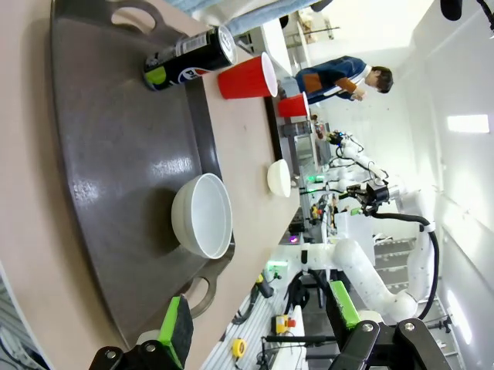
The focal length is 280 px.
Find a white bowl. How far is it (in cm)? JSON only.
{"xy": [279, 173], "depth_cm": 77.4}
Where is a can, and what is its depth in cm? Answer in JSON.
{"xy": [196, 55], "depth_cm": 29.4}
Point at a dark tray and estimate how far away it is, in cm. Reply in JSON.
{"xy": [134, 142], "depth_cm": 30.4}
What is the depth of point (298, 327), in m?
1.317
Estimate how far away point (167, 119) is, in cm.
37.0
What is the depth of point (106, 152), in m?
0.263
